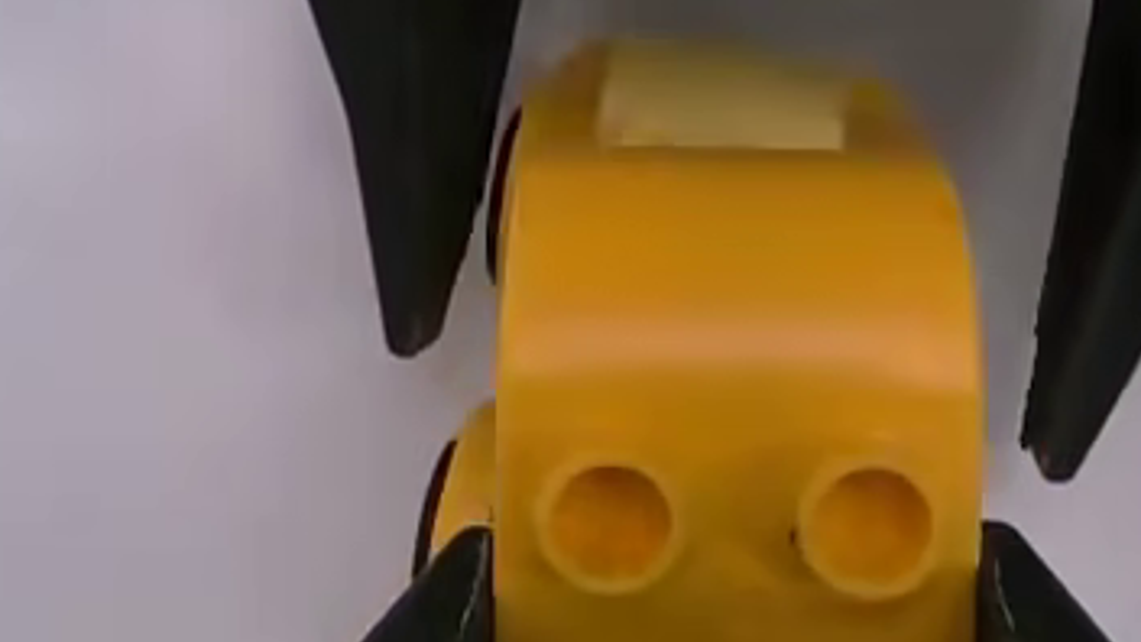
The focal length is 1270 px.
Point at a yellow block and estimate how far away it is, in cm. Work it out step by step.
Position in the image: (737, 342)
Edges: (497, 476), (980, 476)
Size in the image = 980 - 497 = 483 px
Physical size ~ 3.2 cm
Depth = focal length * physical size / size in the image = 1270 * 3.2 / 483 = 8.4 cm
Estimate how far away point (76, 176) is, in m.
0.201
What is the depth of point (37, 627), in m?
0.180
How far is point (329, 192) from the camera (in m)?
0.201
